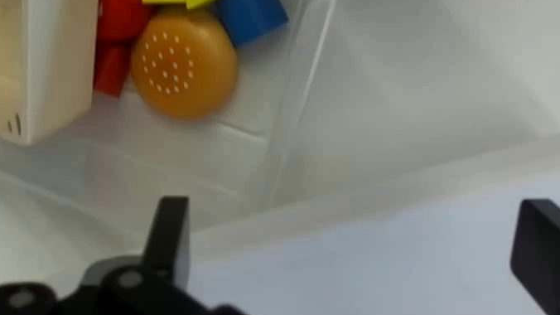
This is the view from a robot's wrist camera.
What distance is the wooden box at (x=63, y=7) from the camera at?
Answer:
About 30.6 cm.
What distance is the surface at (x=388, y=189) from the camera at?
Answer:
About 25.6 cm.
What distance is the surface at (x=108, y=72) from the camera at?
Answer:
About 38.2 cm.
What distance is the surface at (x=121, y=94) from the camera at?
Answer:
About 40.4 cm.
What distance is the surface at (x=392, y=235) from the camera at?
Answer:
About 25.7 cm.
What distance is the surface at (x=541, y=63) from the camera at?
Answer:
About 34.4 cm.
